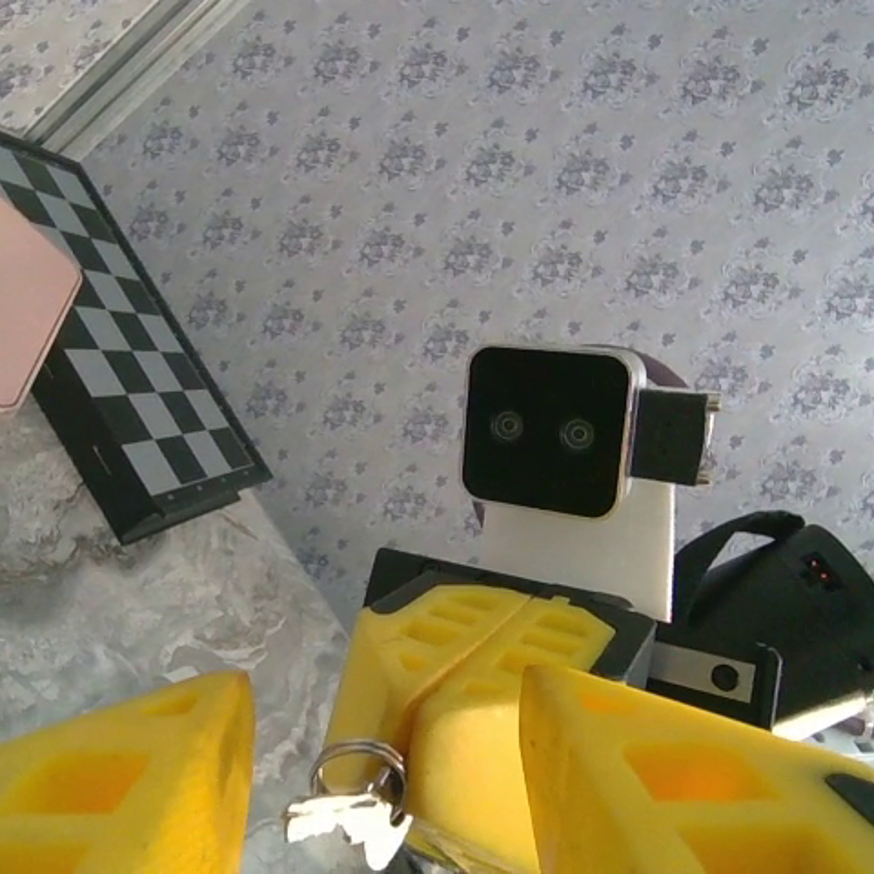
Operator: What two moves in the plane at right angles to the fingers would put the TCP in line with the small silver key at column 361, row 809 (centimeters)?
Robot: 0.3 centimetres to the left, 2.0 centimetres down
